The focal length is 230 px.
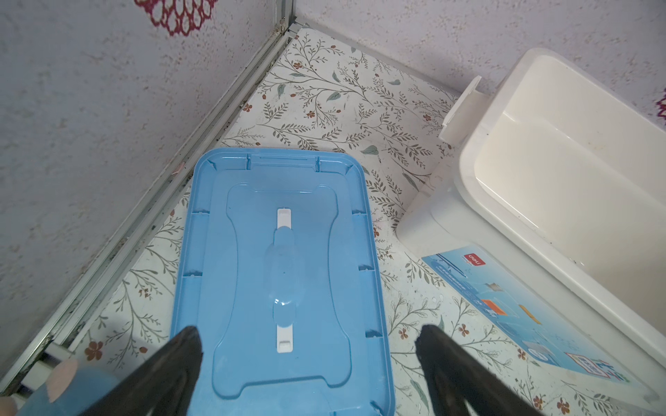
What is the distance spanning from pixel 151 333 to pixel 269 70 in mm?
419

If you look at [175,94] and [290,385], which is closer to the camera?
[290,385]

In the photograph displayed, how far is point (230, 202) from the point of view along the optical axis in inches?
12.63

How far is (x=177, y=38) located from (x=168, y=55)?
24 mm

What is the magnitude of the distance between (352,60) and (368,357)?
1.575 ft

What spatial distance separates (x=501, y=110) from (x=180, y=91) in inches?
15.77

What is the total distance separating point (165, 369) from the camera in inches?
2.78

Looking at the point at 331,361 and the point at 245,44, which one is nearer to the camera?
the point at 331,361

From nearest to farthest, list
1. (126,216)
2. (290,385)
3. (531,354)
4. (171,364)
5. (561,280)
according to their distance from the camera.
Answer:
(171,364)
(561,280)
(290,385)
(531,354)
(126,216)

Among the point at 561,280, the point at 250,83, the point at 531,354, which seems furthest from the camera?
the point at 250,83

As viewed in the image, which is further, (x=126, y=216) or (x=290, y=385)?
(x=126, y=216)

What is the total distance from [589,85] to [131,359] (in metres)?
0.571

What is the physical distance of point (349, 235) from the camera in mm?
328

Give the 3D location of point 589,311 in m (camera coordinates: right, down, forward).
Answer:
(0.215, 0.076, 0.181)

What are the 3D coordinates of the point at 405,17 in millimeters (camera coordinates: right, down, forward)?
(176, -336, 442)

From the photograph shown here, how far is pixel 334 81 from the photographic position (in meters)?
0.437

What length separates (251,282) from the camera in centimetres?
28.8

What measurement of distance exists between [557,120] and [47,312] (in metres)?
0.671

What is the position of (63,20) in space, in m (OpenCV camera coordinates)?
(-0.208, -0.147, 0.195)

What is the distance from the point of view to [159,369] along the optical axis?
0.068 metres

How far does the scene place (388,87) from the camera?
1.480 ft

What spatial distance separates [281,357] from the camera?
0.265 metres

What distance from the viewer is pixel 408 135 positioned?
0.417 metres
